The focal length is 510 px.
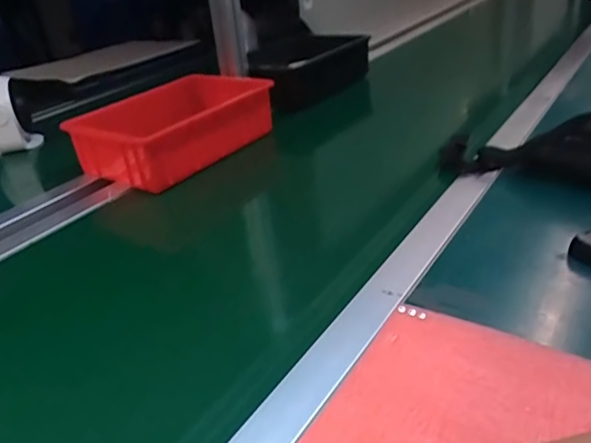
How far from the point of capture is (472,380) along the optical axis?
357 millimetres

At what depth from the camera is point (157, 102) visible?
100.1 cm

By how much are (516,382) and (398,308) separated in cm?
10.3

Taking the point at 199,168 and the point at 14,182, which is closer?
the point at 199,168

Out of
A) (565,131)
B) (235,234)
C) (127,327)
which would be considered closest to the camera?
(565,131)

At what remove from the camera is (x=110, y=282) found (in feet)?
2.439

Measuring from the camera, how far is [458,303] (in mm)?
454

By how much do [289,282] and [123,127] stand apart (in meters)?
0.469

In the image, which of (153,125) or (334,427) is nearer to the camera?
(334,427)

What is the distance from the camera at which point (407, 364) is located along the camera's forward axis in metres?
0.375

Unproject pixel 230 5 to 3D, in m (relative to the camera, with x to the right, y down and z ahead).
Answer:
(-0.126, -0.419, 0.983)

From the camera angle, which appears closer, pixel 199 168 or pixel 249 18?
pixel 199 168

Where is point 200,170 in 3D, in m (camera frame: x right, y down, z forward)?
(-0.150, -0.081, 0.796)

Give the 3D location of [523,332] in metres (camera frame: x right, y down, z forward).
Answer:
(0.192, 0.094, 0.446)

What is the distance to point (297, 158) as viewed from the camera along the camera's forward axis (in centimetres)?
133.6

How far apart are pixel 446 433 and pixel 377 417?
4.3 cm

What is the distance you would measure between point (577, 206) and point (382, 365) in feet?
1.016

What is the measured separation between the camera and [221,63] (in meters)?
1.052

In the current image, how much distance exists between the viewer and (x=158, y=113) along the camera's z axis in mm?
1014

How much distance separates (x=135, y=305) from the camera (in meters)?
0.761

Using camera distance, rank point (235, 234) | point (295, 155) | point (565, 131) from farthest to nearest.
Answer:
point (295, 155)
point (235, 234)
point (565, 131)

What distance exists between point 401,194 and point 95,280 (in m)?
0.474

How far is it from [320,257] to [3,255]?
57.3 cm
